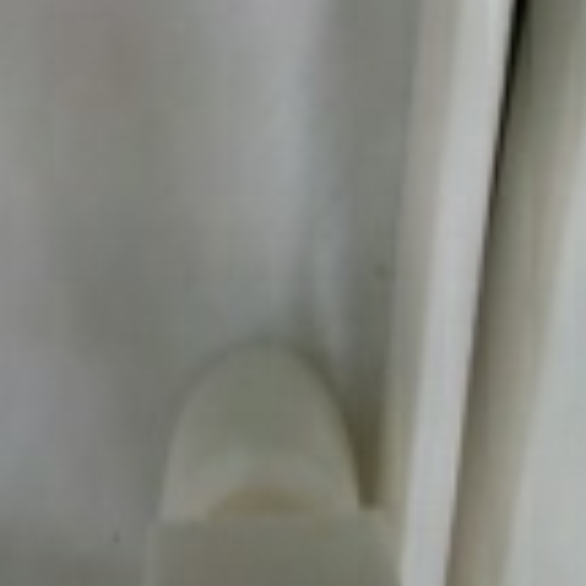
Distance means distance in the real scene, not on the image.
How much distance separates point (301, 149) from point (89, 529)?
54 mm

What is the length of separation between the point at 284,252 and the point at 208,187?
0.014m

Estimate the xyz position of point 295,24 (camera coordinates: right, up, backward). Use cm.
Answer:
(0.0, 2.4, -13.8)

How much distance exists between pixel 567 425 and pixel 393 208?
3.6cm

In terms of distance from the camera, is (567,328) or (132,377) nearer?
(567,328)

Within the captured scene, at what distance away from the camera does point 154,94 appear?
138mm

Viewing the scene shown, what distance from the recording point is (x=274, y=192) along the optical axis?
14.2cm

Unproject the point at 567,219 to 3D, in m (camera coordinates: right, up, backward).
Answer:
(0.037, 0.005, -0.118)

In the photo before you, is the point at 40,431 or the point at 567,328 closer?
the point at 567,328

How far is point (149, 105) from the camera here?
138 millimetres

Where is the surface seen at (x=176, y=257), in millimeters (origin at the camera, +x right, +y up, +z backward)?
(-20, 3, -143)

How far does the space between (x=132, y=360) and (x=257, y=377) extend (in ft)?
0.072

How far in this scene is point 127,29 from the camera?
0.136 meters

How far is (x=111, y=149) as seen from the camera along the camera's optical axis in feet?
0.457

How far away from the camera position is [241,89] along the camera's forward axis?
0.139 m

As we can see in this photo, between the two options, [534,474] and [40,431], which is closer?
[534,474]

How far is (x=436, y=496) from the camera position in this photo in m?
0.136

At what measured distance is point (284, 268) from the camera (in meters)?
0.144

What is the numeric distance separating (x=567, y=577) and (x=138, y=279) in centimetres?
7.2

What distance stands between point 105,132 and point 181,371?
0.086ft

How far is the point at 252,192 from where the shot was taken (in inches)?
5.58
